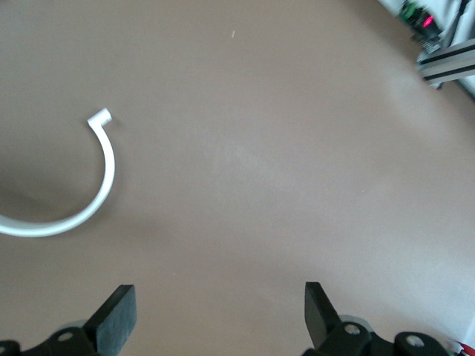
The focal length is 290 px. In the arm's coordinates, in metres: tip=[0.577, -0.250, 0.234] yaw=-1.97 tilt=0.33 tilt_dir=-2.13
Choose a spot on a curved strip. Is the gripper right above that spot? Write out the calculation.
Curved strip: pixel (10, 226)
Going straight down, the gripper lands at: (174, 205)
Offset right in the picture ≈ -0.184 m
Offset up in the picture ≈ -0.005 m
Picture right, in the arm's axes = (cos(yaw), sin(yaw)) = (cos(-1.97), sin(-1.97)) = (-0.389, -0.921)
Picture up, in the arm's axes = (-sin(yaw), cos(yaw)) = (0.921, -0.389)
Move = offset right * picture right + offset up * picture up = -0.184 * (-0.389, -0.921) + (-0.005) * (0.921, -0.389) = (0.067, 0.171) m
New position = tip + move = (0.577, -0.250) + (0.067, 0.171) = (0.644, -0.079) m
Length of the move = sqrt(0.067^2 + 0.171^2) = 0.184 m
Lined up (within 0.02 m)? 0.184 >= 0.02, so no
